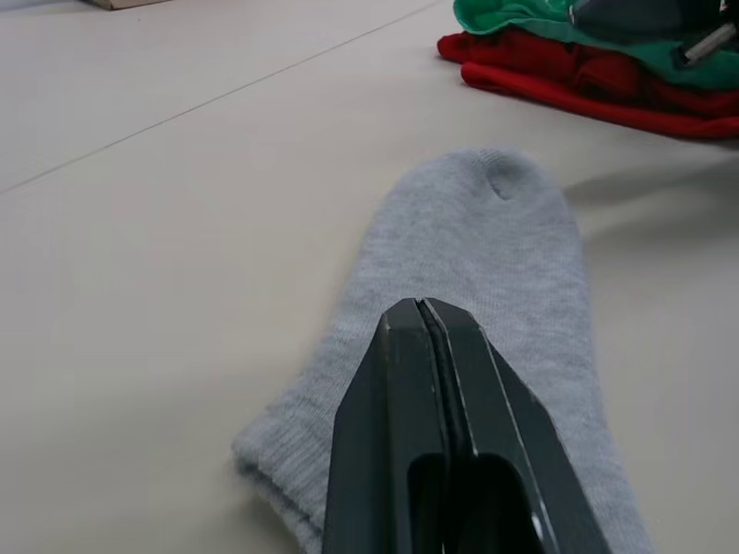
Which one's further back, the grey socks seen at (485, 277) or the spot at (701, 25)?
the spot at (701, 25)

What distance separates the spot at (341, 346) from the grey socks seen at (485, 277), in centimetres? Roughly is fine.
about 6 centimetres

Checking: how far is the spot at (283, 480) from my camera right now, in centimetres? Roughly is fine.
about 8 centimetres

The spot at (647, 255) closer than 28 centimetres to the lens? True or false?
true

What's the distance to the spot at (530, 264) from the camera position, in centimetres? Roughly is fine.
about 15 centimetres

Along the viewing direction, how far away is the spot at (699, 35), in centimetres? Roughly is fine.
about 17 centimetres

